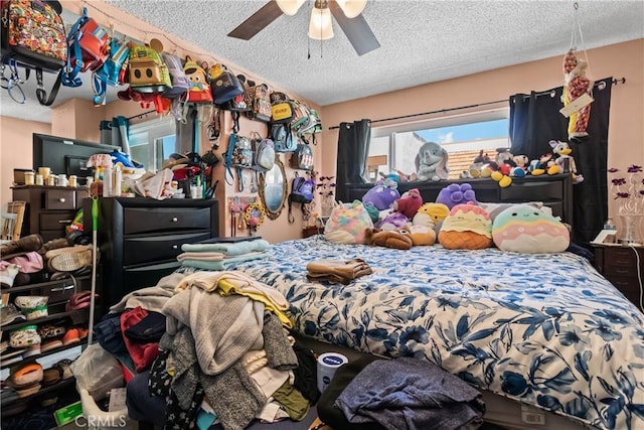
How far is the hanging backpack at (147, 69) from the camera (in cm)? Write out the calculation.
Edge pixels: (148, 46), (148, 93)
Actual size ≈ 31.1 cm
Size in pixels = 93 − 46 = 47 px
Focal length ≈ 300 px
Distance from the camera = focal length × actual size / size in pixels = 300 × 31.1 / 47 = 198.5 cm
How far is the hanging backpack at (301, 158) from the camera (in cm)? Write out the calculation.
Edge pixels: (302, 143), (302, 170)
Actual size ≈ 33.1 cm
Size in pixels = 170 − 143 = 27 px
Distance from the camera = focal length × actual size / size in pixels = 300 × 33.1 / 27 = 367.8 cm
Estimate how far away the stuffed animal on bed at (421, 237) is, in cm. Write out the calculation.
Edge pixels: (409, 235), (436, 235)
Actual size ≈ 20.2 cm
Size in pixels = 436 − 409 = 27 px
Distance from the camera = focal length × actual size / size in pixels = 300 × 20.2 / 27 = 224.4 cm
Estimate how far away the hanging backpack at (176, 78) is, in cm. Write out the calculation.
Edge pixels: (172, 54), (175, 98)
Actual size ≈ 31.8 cm
Size in pixels = √((175 − 172)² + (98 − 54)²) = 44 px
Distance from the camera = focal length × actual size / size in pixels = 300 × 31.8 / 44 = 216.8 cm
